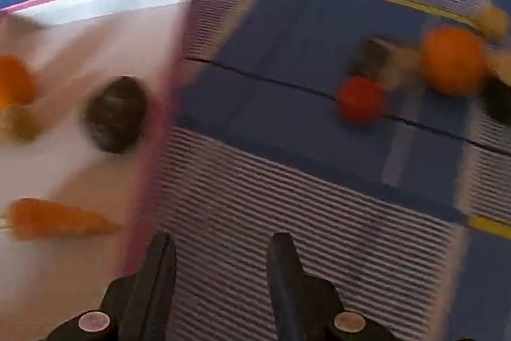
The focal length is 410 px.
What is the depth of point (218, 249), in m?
0.179
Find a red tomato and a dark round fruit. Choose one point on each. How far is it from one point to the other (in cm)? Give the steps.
Red tomato: pixel (359, 99), depth ≈ 19.7 cm
Dark round fruit: pixel (114, 117), depth ≈ 20.7 cm
Difference across the image ≈ 12.6 cm
Depth difference = 20.7 − 19.7 = 1.0 cm
Straight-line distance = √(difference across the image² + depth difference²) = √(12.6² + 1.0²) = 12.6 cm
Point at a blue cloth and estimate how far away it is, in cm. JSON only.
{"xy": [447, 224], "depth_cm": 16.5}
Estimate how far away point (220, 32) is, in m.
0.273
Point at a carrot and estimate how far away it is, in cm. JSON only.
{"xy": [32, 218], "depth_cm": 18.3}
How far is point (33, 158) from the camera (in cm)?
23.4
